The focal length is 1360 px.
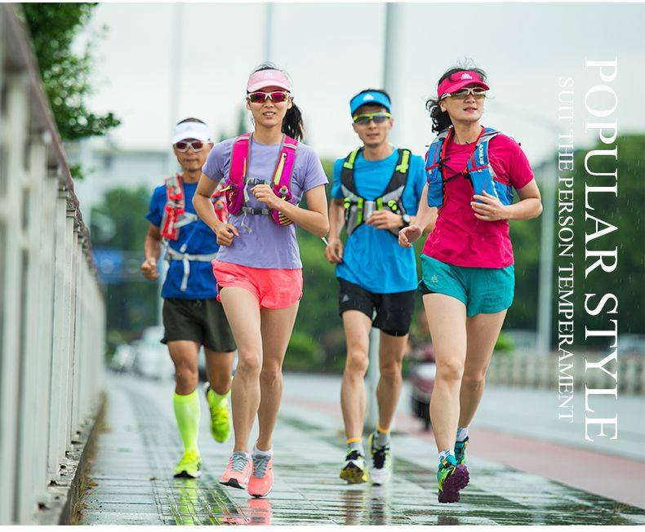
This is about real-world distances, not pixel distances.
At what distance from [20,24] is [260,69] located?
13.1 ft

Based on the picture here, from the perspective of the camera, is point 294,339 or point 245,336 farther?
point 294,339

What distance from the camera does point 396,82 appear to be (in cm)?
1483

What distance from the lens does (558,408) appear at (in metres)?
28.8

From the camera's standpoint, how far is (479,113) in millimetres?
7133

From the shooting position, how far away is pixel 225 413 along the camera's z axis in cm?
964

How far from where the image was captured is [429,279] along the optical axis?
714 centimetres

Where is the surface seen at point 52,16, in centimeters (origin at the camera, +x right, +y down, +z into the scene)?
(-289, -267, 1459)

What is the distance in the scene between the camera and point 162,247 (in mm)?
9680

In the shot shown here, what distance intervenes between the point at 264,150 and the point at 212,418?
115 inches

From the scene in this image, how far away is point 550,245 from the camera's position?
2035 inches

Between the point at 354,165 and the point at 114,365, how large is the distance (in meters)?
60.4

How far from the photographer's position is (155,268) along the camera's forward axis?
9227mm

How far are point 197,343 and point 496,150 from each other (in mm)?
2666

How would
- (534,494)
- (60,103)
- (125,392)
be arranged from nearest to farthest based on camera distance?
1. (534,494)
2. (60,103)
3. (125,392)

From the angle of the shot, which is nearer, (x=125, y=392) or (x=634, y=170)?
(x=125, y=392)

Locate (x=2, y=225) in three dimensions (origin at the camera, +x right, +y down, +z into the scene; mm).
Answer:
(-860, -109, 3658)

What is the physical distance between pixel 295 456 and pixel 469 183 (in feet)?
13.7

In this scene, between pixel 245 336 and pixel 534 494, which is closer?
pixel 245 336

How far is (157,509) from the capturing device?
6438 mm

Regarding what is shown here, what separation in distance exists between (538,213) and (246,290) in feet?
5.17

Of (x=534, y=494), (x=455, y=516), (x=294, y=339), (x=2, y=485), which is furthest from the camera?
(x=294, y=339)

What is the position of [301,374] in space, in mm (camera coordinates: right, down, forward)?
(-996, 5176, 65188)
